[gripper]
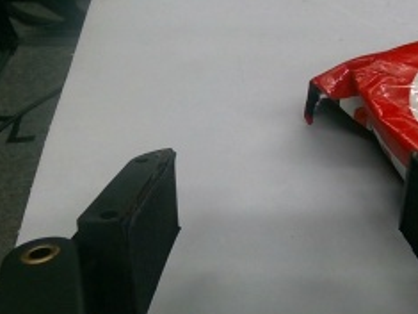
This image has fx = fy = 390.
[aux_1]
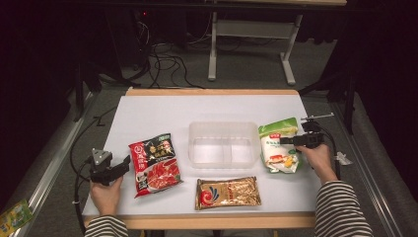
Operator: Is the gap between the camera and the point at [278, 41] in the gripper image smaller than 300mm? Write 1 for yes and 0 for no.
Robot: 1
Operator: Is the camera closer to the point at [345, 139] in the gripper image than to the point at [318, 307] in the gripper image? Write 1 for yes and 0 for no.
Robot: 0
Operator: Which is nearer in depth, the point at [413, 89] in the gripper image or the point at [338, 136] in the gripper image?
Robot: The point at [413, 89] in the gripper image
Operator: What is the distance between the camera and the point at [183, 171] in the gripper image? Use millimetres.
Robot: About 149mm
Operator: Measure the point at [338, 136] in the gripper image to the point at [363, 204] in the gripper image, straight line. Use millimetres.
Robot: About 32mm
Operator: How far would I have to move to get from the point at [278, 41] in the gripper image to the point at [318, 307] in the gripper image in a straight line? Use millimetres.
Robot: About 130mm
